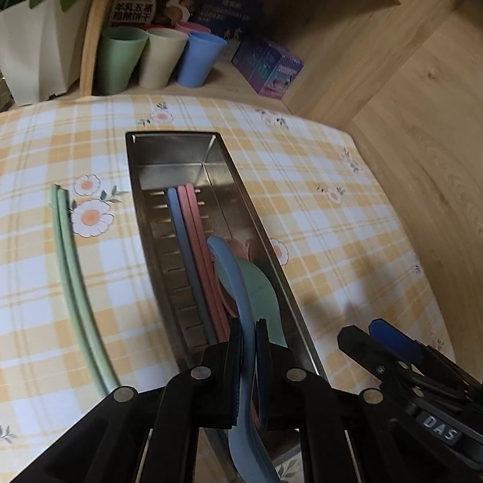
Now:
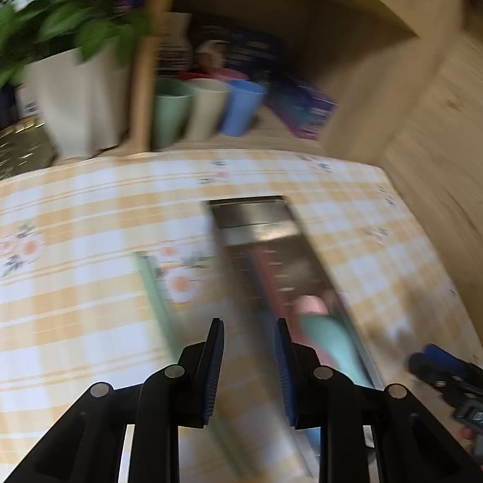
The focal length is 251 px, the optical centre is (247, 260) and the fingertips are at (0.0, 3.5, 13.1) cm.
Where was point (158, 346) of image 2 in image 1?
[56, 281]
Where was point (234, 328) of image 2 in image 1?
[143, 268]
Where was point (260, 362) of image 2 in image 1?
[164, 310]
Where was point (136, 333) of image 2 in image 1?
[38, 266]
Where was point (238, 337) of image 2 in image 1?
[144, 278]
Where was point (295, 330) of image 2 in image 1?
[209, 276]
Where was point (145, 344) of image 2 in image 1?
[45, 279]
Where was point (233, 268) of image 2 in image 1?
[151, 204]
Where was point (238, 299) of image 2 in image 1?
[149, 237]
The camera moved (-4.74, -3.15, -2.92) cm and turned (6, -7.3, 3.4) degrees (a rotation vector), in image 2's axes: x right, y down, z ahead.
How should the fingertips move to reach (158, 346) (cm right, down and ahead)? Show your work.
Same point in image 1: (56, 281)
Lens distortion: too large to triangulate
Depth ≈ 19.1 cm
Right of the camera ≈ -7.4 cm
Down from the camera ≈ 7.1 cm
Offset = (right, down, depth) - fingertips = (-7.4, 7.1, 19.1) - (0.0, 3.5, 13.1) = (-7.4, 3.6, 6.0) cm
Between the fingers? no
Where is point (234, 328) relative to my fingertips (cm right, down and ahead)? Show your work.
Same point in image 1: (143, 268)
Lens distortion: too large to triangulate
Depth ≈ 22.0 cm
Right of the camera ≈ -1.2 cm
Down from the camera ≈ 6.1 cm
Offset = (right, down, depth) - fingertips = (-1.2, 6.1, 22.0) - (0.0, 3.5, 13.1) = (-1.2, 2.6, 8.9) cm
Between the fingers? no
